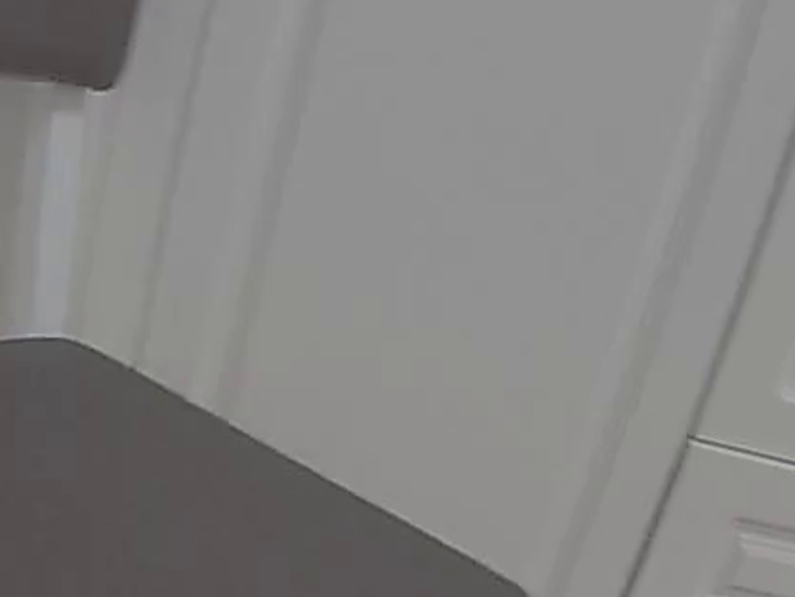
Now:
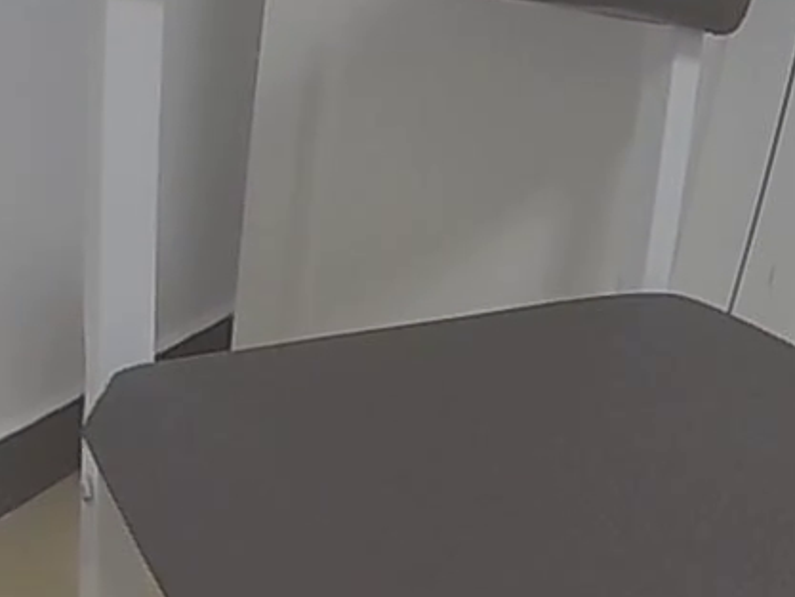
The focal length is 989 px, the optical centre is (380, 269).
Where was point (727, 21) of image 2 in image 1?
[105, 79]
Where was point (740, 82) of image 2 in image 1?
[134, 136]
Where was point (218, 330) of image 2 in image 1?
out of view
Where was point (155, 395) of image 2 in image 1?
out of view
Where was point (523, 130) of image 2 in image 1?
out of view
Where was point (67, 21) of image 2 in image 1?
out of view
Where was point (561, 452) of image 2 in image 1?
out of view
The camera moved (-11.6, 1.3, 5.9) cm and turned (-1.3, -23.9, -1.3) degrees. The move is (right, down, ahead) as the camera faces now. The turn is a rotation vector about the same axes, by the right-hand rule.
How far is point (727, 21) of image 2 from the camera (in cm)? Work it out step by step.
Match in image 1: (105, 79)
Lens distortion: too large to triangulate
Depth by eye ~ 54.8 cm
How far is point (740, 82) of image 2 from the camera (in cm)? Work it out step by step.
Match in image 1: (134, 136)
Lens distortion: too large to triangulate
Depth by eye ~ 61.7 cm
